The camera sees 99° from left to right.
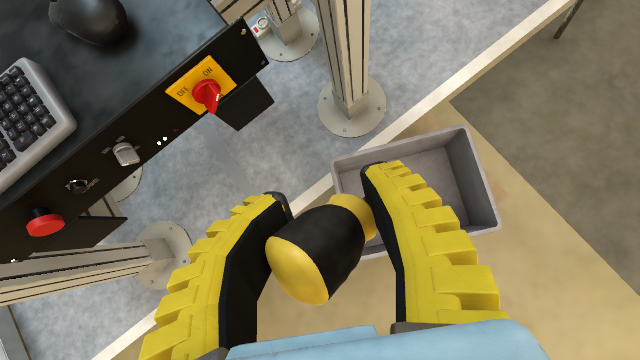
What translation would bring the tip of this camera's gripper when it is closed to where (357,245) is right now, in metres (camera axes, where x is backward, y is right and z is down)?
(0.021, 0.013, 0.016)

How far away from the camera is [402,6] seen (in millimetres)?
1032

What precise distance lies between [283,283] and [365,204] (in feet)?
0.165

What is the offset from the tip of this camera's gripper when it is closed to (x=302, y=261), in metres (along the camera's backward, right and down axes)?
(0.038, -0.010, 0.018)

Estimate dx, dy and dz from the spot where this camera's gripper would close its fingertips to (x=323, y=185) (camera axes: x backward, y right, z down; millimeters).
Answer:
(-832, 9, 7)

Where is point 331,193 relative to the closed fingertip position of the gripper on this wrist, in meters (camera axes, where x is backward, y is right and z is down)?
(-0.824, 0.037, 0.035)

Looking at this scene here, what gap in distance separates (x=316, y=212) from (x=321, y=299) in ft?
0.118

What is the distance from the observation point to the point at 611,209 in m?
0.828

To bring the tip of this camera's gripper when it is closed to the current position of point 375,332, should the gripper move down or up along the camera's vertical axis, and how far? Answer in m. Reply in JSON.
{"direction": "down", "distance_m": 0.017}

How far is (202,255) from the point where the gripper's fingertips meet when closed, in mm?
62

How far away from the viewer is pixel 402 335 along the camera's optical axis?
46 mm

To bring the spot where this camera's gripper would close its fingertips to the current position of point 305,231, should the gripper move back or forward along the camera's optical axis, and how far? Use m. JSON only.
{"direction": "back", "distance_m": 0.028}

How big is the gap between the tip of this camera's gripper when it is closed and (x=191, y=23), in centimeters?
31.3

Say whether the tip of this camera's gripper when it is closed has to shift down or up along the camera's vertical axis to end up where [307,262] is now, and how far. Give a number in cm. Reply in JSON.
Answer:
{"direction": "down", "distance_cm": 1.8}

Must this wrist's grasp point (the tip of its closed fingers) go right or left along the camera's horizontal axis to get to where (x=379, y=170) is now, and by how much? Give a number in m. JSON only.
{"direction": "right", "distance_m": 0.024}

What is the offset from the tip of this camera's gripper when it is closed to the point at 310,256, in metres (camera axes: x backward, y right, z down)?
(0.037, -0.007, 0.016)

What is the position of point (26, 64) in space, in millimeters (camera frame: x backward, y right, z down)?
(-329, -352, -139)

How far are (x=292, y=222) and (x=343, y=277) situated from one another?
0.032m

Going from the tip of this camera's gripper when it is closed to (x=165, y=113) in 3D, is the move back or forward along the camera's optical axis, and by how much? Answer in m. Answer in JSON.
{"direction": "forward", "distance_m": 0.220}

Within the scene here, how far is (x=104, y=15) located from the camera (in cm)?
30.9
